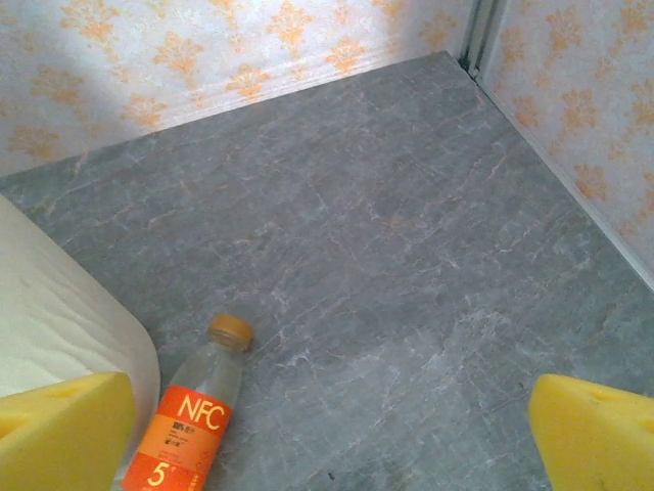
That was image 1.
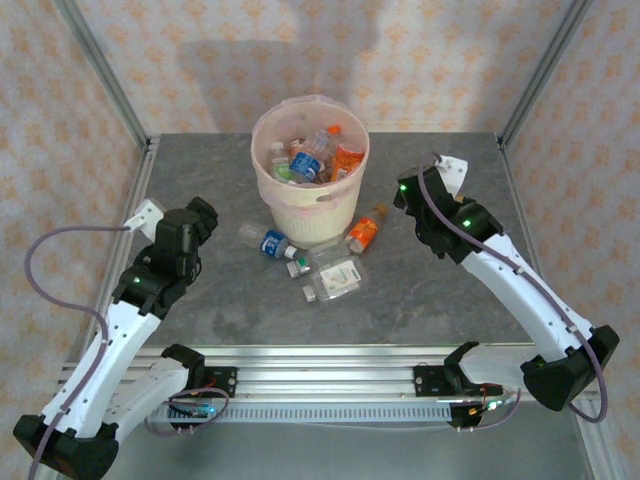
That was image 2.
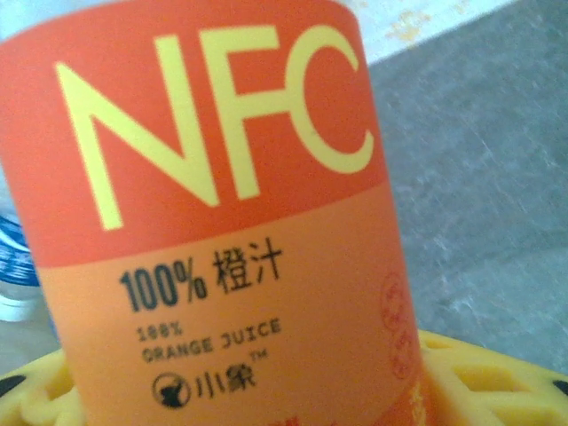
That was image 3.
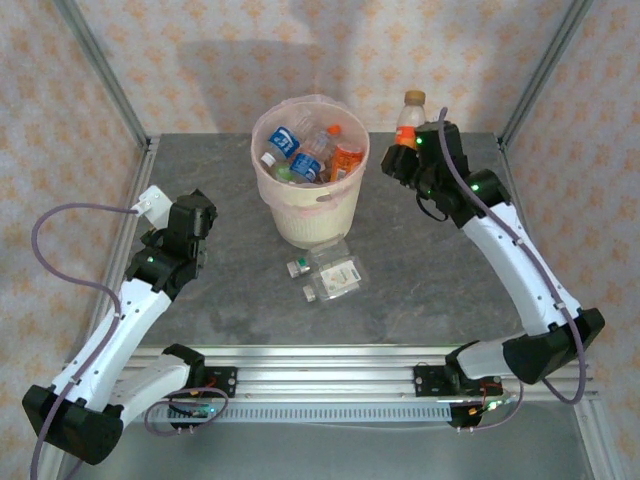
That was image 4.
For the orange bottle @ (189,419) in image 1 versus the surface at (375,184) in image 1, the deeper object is the surface at (375,184) in image 1.
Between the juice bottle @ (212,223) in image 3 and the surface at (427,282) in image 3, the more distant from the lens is the surface at (427,282) in image 3.
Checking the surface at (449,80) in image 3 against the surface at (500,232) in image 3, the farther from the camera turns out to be the surface at (449,80) in image 3.
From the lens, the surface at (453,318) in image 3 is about 36.2 centimeters away.
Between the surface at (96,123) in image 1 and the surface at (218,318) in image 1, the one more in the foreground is the surface at (218,318) in image 1.
